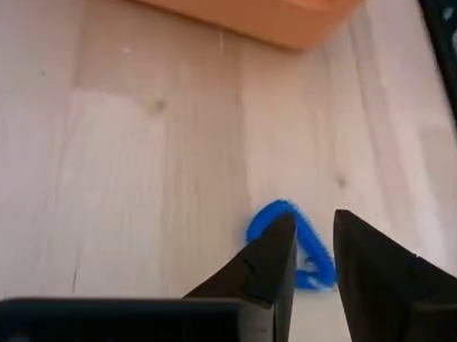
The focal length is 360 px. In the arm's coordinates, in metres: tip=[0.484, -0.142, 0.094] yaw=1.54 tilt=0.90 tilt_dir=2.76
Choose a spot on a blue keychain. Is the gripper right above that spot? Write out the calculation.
Blue keychain: at (317, 279)
Where the gripper would land: (231, 281)
Offset right in the image ~ 0.045 m
Offset up in the image ~ 0.001 m
Image right, in the arm's axes = (cos(yaw), sin(yaw)) = (cos(1.54), sin(1.54)) = (0.031, 1.000)
Image up, in the arm's axes = (-sin(yaw), cos(yaw)) = (-1.000, 0.031)
Move = offset right * image right + offset up * image up = 0.045 * (0.031, 1.000) + 0.001 * (-1.000, 0.031) = (0.000, 0.045) m
Target = tip + move = (0.484, -0.142) + (0.000, 0.045) = (0.484, -0.097) m
Distance to move = sqrt(0.000**2 + 0.045**2) = 0.045 m
Lined up (within 0.02 m)? 0.045 >= 0.02, so no
